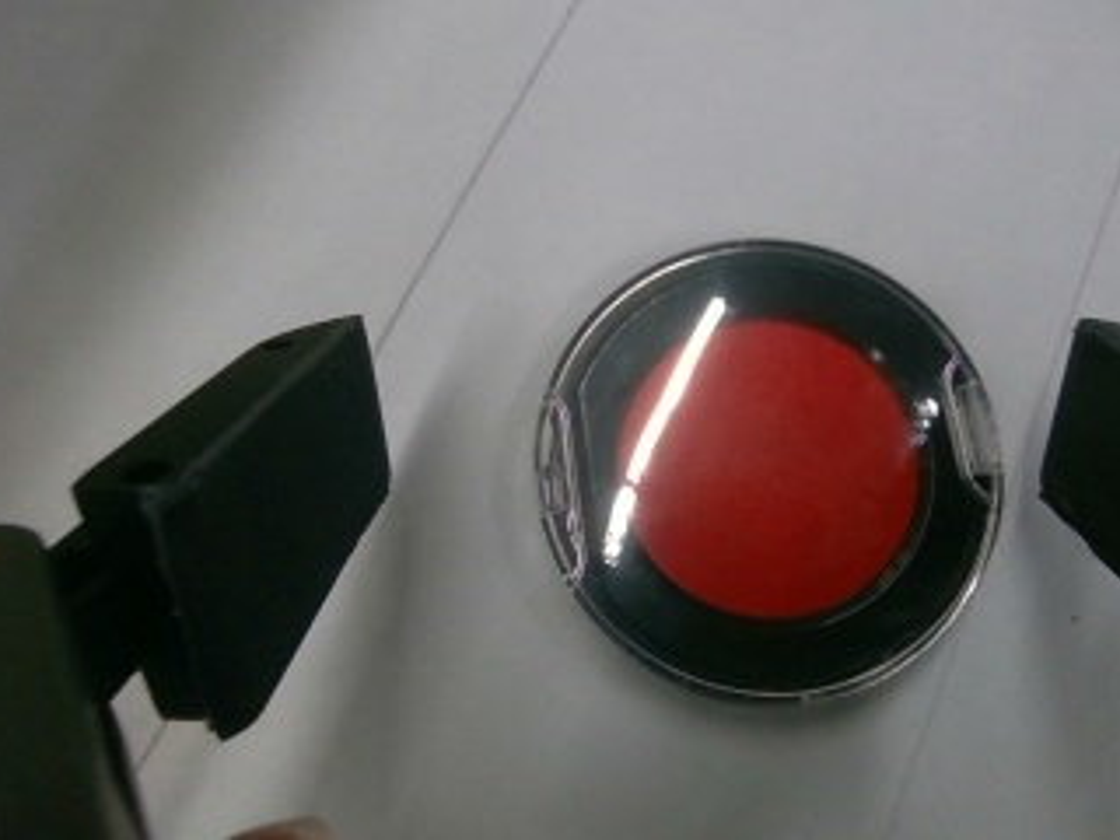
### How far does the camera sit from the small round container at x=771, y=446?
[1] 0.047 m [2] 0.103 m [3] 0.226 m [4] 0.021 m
[2]

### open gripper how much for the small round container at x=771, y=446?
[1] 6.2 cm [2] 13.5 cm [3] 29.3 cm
[1]

